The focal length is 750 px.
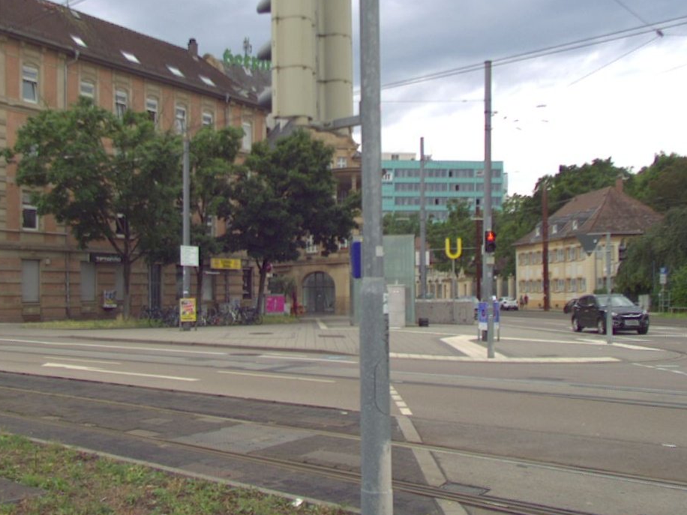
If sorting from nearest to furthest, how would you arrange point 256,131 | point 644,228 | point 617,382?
point 617,382
point 256,131
point 644,228

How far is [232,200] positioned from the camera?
47397 millimetres

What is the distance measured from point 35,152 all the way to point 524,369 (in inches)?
1017

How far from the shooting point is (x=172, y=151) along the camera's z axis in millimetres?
34138

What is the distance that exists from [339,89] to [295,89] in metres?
0.41

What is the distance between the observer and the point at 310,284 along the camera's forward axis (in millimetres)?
71906

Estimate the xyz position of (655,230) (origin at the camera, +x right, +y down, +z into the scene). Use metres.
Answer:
(27.62, -2.29, 70.99)

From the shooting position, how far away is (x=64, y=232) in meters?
41.9

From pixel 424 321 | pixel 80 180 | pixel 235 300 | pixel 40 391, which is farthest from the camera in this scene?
pixel 235 300

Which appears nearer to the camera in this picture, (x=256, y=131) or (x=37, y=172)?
(x=37, y=172)

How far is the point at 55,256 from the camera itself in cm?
4116

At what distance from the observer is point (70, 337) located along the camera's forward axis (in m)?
26.9

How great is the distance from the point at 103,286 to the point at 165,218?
736 centimetres

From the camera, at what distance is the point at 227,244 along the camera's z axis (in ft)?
148

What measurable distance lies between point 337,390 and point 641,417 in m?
4.20

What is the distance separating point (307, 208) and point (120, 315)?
507 inches

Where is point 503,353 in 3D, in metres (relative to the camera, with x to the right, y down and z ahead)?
(4.06, 2.41, 19.82)

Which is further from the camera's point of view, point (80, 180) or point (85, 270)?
point (85, 270)

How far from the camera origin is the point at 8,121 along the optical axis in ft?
128

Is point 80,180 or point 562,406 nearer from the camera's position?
point 562,406

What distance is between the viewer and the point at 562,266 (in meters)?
82.9

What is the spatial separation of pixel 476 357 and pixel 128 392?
10359mm

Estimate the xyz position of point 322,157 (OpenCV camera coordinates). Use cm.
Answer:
(-138, -588, 4548)
